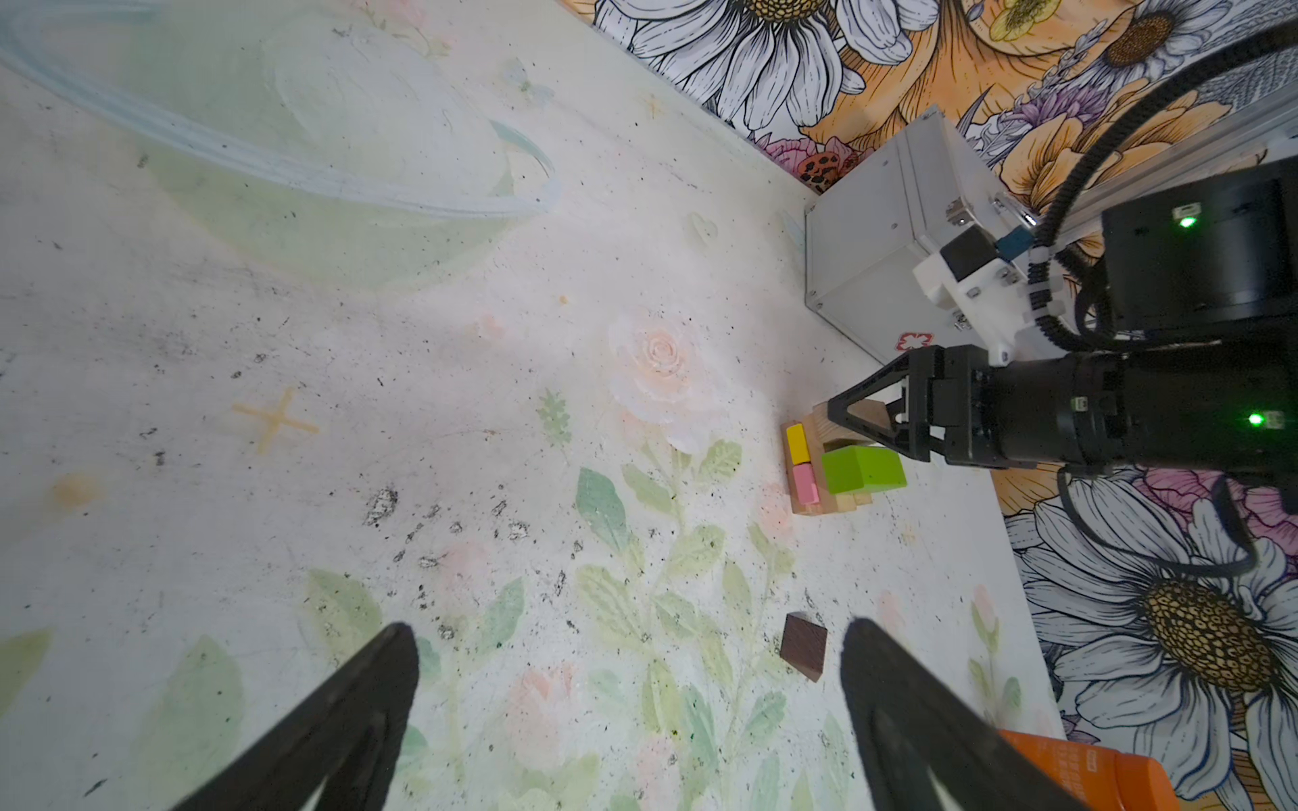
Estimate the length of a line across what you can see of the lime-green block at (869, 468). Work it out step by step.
True size ≈ 6.3 cm
Edges: (824, 471), (902, 467)
Apparent size = √((902 - 824)² + (471 - 467)²) = 78 px
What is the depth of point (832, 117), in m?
0.57
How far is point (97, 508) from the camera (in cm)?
17.2
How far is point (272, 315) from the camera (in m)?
0.22
